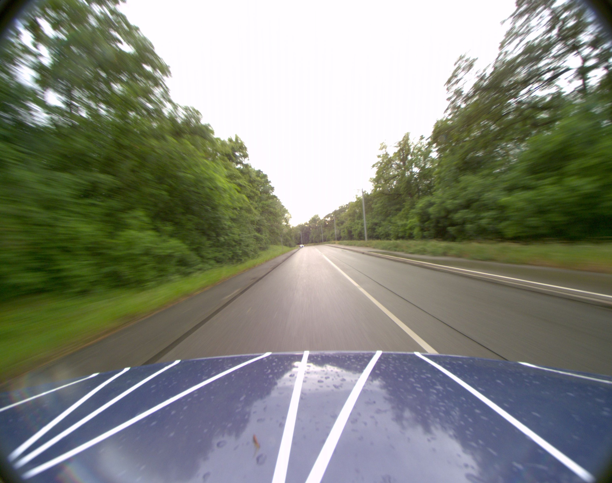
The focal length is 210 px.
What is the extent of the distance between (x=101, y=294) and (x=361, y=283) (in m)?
8.49

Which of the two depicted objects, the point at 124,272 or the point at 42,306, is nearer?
the point at 42,306

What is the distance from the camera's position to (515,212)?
9797mm

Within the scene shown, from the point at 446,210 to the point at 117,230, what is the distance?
1998 centimetres

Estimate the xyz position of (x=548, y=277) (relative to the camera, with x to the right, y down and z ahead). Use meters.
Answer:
(8.71, 1.22, 7.75)

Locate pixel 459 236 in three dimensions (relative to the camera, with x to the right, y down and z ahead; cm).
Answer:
(1109, -56, 1561)

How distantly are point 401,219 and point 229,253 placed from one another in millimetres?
23256

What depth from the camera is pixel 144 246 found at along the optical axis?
7610 millimetres

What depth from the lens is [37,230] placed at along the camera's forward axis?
5703 mm

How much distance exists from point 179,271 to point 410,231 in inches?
965

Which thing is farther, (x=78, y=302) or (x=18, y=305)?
(x=78, y=302)

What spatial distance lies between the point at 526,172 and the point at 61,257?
19124mm

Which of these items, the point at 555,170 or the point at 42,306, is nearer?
the point at 42,306

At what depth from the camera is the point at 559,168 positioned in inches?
367

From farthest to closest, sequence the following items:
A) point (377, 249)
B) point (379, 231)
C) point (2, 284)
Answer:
point (379, 231) > point (377, 249) > point (2, 284)

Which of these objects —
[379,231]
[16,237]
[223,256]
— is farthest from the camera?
[379,231]

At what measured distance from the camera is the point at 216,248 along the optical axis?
15.7 m

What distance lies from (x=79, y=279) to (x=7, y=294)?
1.18 metres

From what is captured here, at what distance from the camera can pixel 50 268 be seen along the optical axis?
223 inches

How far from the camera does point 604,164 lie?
7782mm

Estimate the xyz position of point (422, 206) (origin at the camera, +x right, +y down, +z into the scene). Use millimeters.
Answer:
(10199, -3335, 18970)

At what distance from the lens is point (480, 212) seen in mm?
13569

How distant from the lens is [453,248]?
41.1 ft
